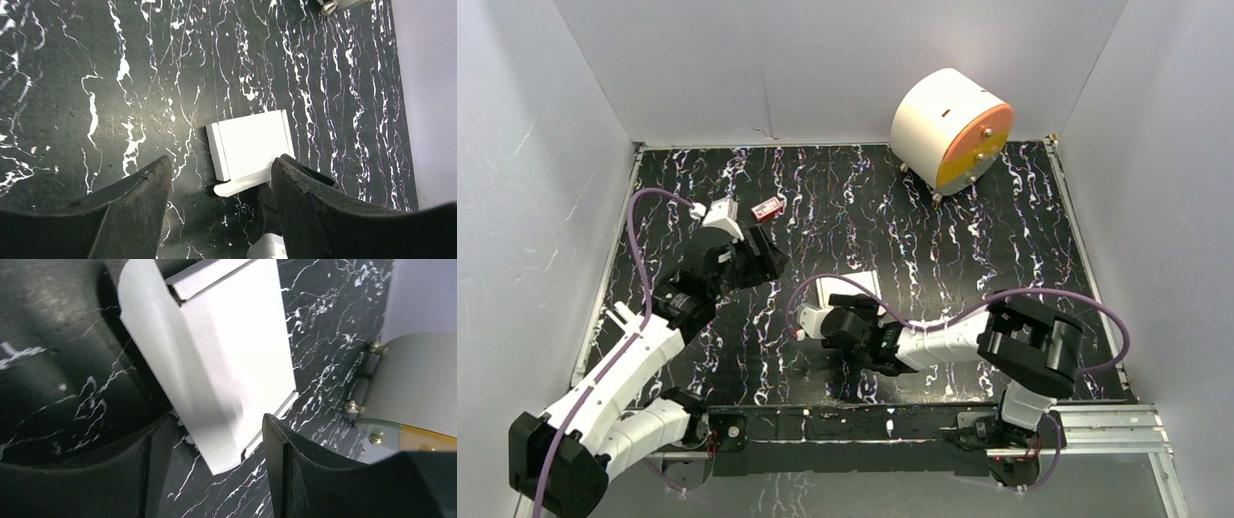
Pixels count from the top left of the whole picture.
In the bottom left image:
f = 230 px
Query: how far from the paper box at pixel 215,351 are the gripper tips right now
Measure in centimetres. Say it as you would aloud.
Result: four centimetres
